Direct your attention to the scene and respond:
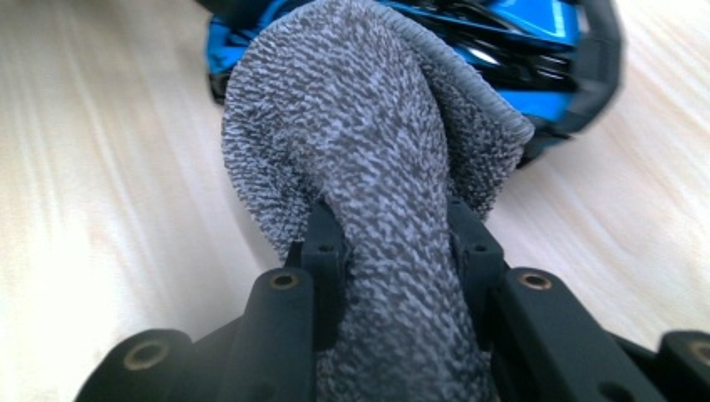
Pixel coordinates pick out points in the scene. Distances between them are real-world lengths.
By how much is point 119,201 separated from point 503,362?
0.14 m

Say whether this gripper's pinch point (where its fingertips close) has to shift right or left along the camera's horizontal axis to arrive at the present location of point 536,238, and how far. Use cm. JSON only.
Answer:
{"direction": "right", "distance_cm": 5.4}

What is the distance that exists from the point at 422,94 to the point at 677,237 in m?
0.11

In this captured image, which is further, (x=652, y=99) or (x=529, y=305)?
(x=652, y=99)

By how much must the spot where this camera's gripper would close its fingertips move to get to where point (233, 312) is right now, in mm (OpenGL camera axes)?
(-49, -31, -8)

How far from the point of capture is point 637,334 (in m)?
0.11

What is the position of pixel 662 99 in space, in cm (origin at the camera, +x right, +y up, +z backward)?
(12.3, 4.0, -14.5)

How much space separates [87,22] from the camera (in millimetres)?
175

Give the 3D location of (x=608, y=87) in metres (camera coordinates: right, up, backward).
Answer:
(0.081, 0.036, -0.116)

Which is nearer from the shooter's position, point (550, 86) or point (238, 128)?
point (238, 128)

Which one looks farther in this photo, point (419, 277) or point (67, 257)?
point (67, 257)

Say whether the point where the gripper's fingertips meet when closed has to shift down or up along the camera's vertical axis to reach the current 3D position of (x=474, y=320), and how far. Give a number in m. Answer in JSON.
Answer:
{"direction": "down", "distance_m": 0.018}

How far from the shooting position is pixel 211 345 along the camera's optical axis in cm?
6.3

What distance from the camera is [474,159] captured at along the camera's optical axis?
0.297 ft

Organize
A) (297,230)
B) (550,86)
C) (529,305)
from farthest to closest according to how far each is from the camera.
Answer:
1. (550,86)
2. (297,230)
3. (529,305)

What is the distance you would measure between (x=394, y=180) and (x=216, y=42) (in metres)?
0.10

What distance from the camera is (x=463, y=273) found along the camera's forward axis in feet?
0.24

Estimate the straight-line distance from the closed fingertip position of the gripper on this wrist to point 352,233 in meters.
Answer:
0.04

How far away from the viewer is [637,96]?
0.479 feet

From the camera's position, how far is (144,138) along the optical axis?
0.488 ft

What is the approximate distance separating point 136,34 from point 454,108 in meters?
0.16

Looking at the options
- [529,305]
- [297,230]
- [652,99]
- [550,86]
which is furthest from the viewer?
[652,99]

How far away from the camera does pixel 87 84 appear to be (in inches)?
6.33

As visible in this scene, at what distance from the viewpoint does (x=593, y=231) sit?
0.13 meters

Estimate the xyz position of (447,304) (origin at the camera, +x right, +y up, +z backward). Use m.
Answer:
(0.018, -0.020, -0.069)

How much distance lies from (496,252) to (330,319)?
0.115 ft

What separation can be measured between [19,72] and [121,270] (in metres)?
0.12
